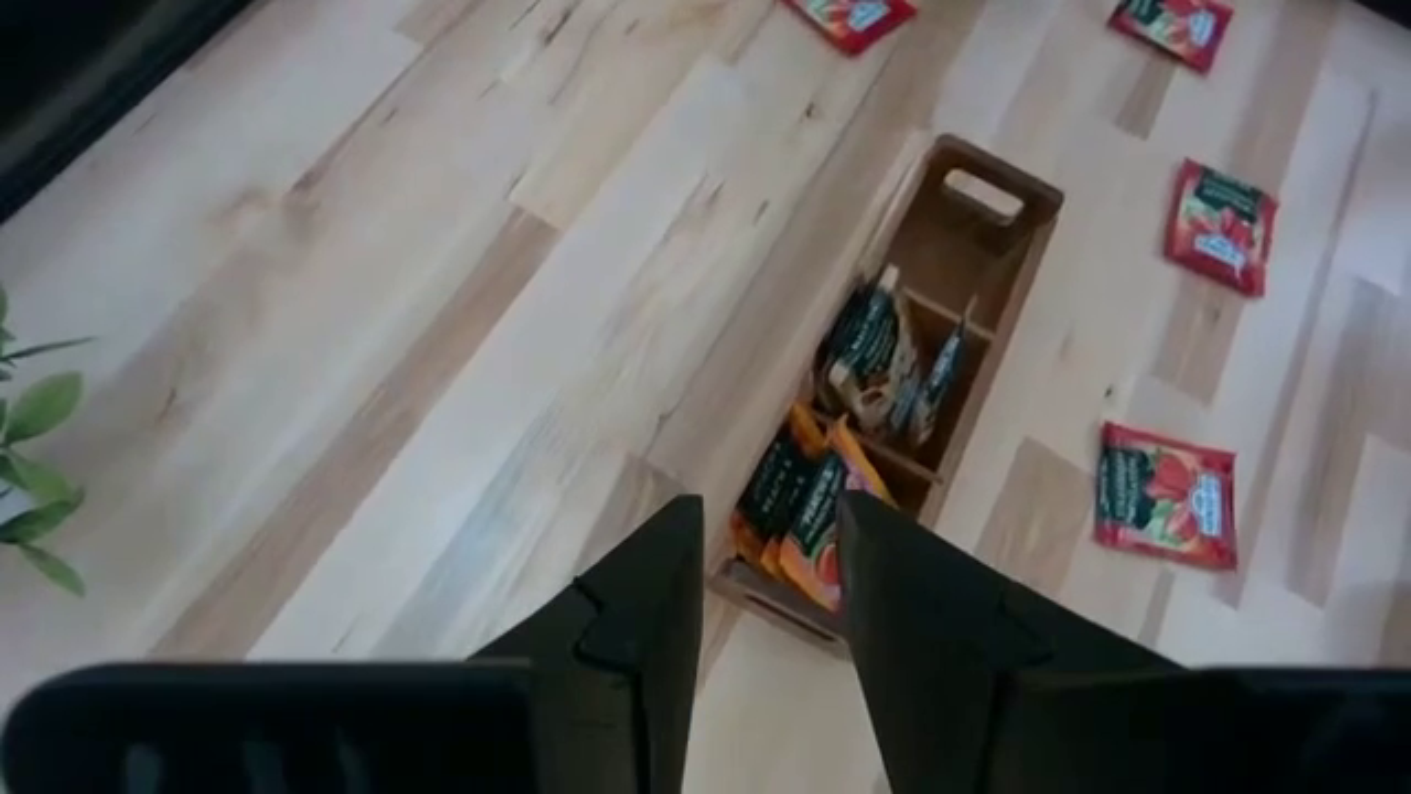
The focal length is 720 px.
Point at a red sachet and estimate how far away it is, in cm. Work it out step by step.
Location: (1162, 477)
Endpoints: (1096, 482), (1232, 510)
Size in pixels = √((1232 − 1096)² + (510 − 482)²) = 139 px
Real size ≈ 7.4 cm
Distance from the camera = focal length × real size / size in pixels = 720 × 7.4 / 139 = 38.3 cm
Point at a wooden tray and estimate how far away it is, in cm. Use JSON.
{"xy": [966, 221], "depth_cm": 38.4}
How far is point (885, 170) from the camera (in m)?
0.415
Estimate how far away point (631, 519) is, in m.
0.336
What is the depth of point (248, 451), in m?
0.323
